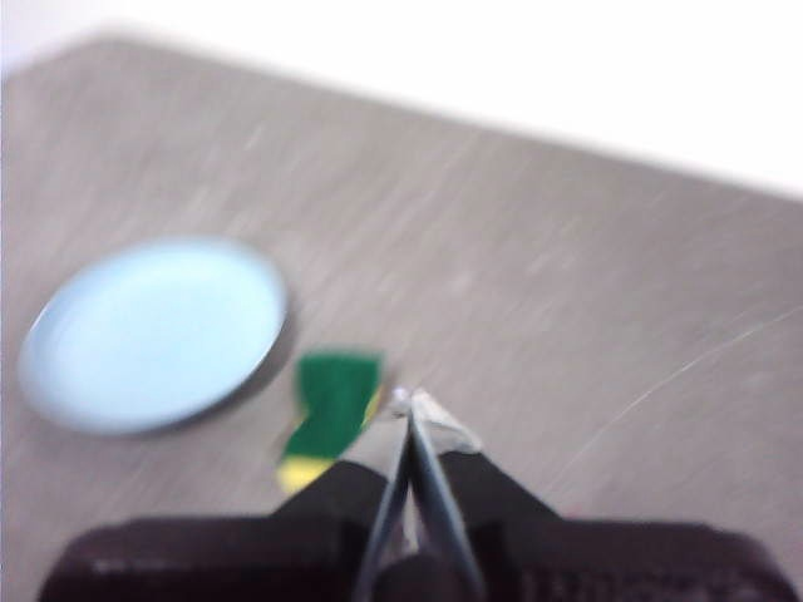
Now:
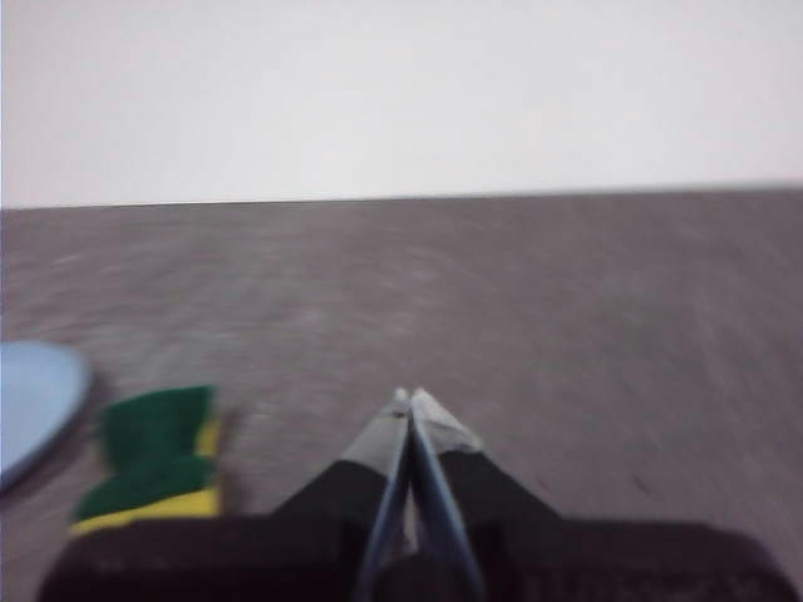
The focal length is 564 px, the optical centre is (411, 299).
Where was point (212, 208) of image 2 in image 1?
[382, 107]
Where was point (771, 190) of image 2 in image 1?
out of view
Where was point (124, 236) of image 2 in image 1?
[303, 125]
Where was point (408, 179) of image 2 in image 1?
[581, 126]
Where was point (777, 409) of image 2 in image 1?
out of view
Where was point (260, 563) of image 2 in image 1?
on the gripper
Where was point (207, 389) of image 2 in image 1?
[383, 355]
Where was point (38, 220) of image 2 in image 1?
[224, 78]
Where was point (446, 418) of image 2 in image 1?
on the gripper
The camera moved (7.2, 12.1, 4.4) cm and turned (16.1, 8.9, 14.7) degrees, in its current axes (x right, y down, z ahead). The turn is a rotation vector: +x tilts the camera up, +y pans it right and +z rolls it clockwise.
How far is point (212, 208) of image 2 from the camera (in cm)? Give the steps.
Match in image 1: (382, 107)
Lens distortion: small
With the camera's turn undone = (382, 107) rotated by (-16.1, -8.9, -14.7) degrees = (270, 293)
Disparity in y = 293 - 208 = 85 px
Pixels from centre = 293 - 299 = -6 px
Depth = (focal length * move down - pixels from centre * move ahead) / disparity = (564 * 12.1 - (-6) * 4.4) / 85 = (6824.4 - (-26.4)) / 85 = 6850.8 / 85 = 80.6 cm
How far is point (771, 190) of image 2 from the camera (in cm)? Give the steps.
Match in image 1: out of view, so can't triangulate
Depth ~ 71.2 cm
